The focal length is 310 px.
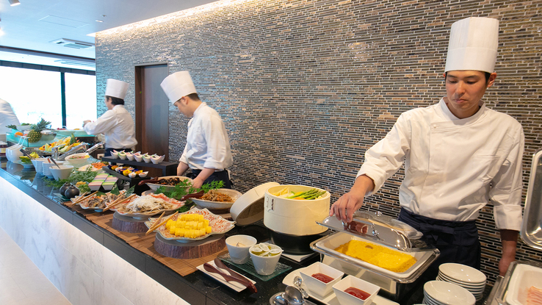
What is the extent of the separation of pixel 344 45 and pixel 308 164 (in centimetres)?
125

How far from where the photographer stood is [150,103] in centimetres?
546

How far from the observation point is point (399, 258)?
43.3 inches

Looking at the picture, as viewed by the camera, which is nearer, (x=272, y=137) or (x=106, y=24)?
(x=272, y=137)

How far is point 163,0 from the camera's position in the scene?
12.9ft

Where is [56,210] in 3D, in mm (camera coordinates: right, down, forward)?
(-1546, 418, 2232)

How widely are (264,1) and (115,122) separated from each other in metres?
2.53

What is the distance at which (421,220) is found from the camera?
1.56 m

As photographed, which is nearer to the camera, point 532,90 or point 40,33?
point 532,90

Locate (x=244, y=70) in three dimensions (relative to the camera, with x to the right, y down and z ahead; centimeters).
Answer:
(-33, -102, 389)

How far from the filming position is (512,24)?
85.4 inches

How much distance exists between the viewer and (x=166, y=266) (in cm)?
131

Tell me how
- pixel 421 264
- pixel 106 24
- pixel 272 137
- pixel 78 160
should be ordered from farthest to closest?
1. pixel 106 24
2. pixel 272 137
3. pixel 78 160
4. pixel 421 264

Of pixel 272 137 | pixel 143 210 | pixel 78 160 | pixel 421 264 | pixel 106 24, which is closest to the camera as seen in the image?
pixel 421 264

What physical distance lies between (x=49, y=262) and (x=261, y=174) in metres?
2.23

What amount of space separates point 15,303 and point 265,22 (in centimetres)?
353

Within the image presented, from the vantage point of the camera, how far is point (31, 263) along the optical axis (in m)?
2.99

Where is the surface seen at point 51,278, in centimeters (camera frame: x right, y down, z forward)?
(-187, 107, 263)

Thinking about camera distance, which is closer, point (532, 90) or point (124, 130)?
point (532, 90)

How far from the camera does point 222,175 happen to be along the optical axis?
278 centimetres

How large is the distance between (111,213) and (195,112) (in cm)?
118

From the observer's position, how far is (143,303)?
1.50 m

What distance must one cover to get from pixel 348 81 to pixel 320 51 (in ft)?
1.49
